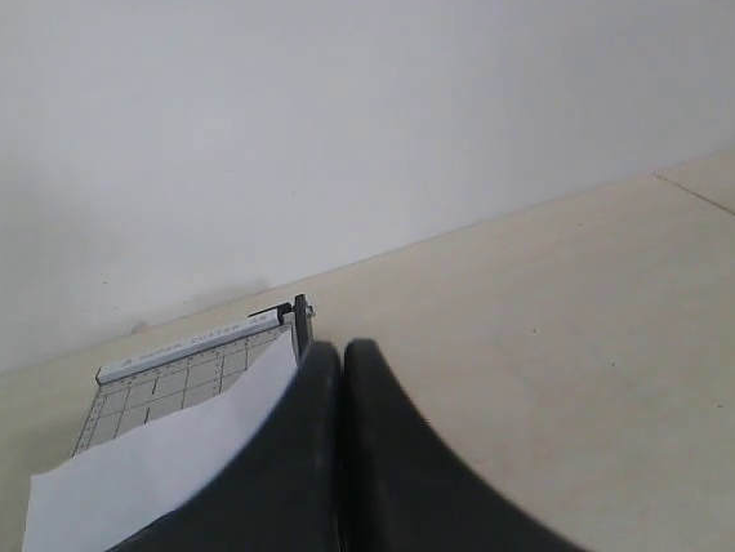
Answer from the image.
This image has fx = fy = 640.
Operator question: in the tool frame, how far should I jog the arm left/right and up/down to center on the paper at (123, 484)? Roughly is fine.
5in left and 9in down

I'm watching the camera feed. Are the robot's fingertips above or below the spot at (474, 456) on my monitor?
above

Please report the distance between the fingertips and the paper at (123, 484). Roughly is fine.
approximately 14in

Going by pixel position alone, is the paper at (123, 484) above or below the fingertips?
below

